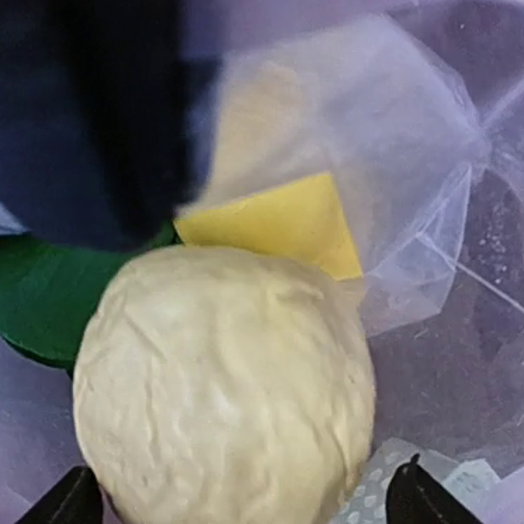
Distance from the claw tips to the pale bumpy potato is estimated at 33 millimetres.
